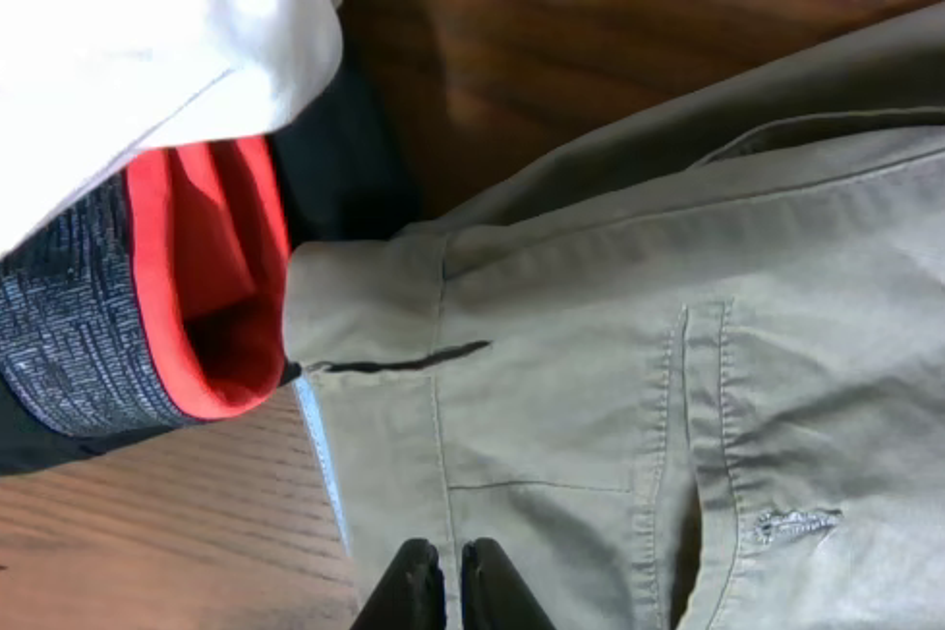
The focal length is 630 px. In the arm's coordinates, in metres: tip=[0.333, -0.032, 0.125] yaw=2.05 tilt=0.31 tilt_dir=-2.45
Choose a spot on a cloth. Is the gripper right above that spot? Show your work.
Cloth: at (727, 321)
Going straight down, the gripper lands at: (472, 386)
Offset right in the picture: about 0.087 m
Offset up in the picture: about 0.026 m
Picture right, in the arm's axes = (cos(yaw), sin(yaw)) = (cos(2.05), sin(2.05)) = (-0.461, 0.887)
Picture up, in the arm's axes = (-sin(yaw), cos(yaw)) = (-0.887, -0.461)
Move = offset right * picture right + offset up * picture up = 0.087 * (-0.461, 0.887) + 0.026 * (-0.887, -0.461) = (-0.063, 0.065) m
Target = tip + move = (0.333, -0.032) + (-0.063, 0.065) = (0.270, 0.033) m
Length of the move = sqrt((-0.063)^2 + 0.065^2) = 0.091 m
Lined up (within 0.02 m)? 0.091 >= 0.02, so no
